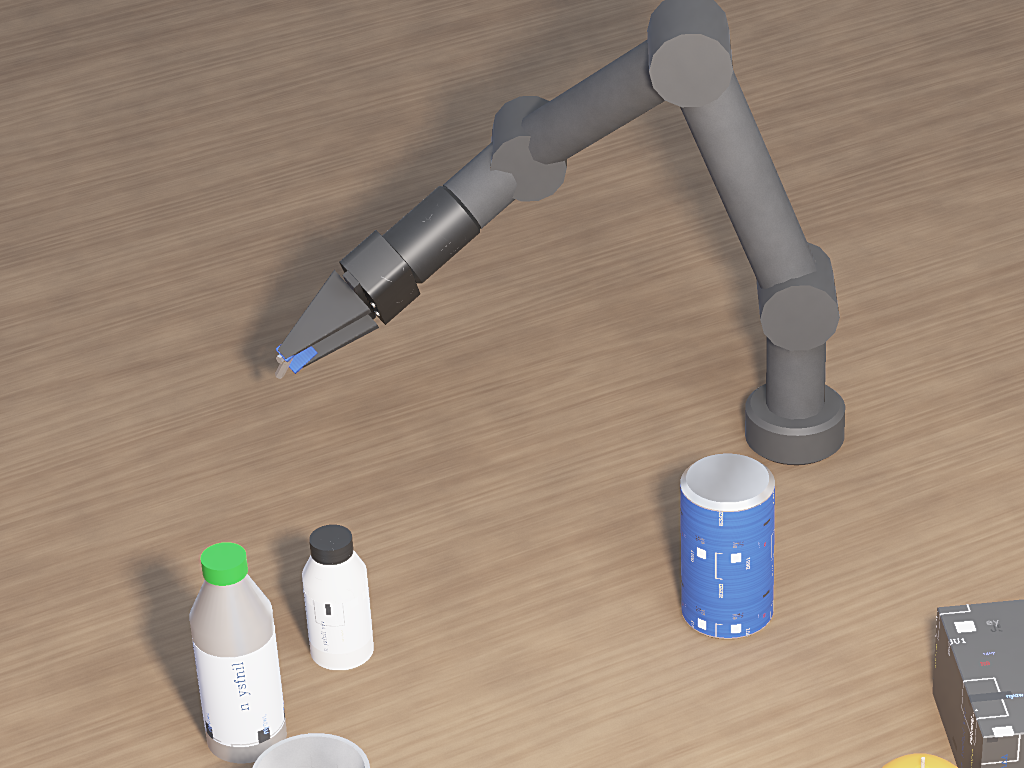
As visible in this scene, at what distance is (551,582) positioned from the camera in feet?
6.62

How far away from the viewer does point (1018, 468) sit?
2108mm

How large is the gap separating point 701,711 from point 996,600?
245 mm

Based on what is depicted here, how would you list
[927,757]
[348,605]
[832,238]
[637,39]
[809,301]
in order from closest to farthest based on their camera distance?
[927,757], [348,605], [809,301], [832,238], [637,39]

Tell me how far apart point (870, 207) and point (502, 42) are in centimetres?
47.9

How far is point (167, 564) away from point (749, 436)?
461 mm

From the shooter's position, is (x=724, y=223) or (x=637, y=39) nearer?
(x=724, y=223)

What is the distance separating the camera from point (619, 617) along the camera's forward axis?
1.98 m

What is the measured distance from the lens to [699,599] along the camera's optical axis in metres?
1.94

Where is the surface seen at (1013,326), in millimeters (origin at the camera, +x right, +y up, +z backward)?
(416, 48, -2271)

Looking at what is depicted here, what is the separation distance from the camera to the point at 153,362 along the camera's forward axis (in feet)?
7.49

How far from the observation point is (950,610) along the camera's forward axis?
6.064ft

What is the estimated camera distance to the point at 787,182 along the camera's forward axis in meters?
2.48

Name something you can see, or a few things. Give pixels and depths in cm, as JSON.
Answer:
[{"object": "bottle", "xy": [236, 658], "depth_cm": 181.6}]

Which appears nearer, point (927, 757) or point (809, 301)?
point (927, 757)

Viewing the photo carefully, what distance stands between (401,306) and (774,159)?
508mm

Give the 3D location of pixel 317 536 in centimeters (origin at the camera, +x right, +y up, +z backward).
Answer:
(-13.6, -10.6, -190.8)

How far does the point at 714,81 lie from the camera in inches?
76.37
